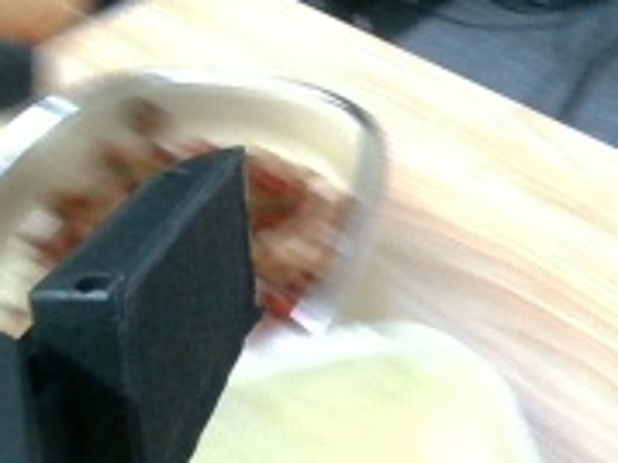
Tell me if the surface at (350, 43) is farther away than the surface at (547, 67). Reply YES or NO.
NO

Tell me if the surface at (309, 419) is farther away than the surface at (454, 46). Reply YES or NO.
NO

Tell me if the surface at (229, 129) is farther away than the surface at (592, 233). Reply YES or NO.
NO

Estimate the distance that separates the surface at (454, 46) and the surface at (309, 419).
1415 millimeters

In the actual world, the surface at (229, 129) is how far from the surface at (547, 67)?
1253 millimeters

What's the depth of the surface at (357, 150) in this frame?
273 millimeters

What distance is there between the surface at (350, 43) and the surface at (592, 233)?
237 millimeters

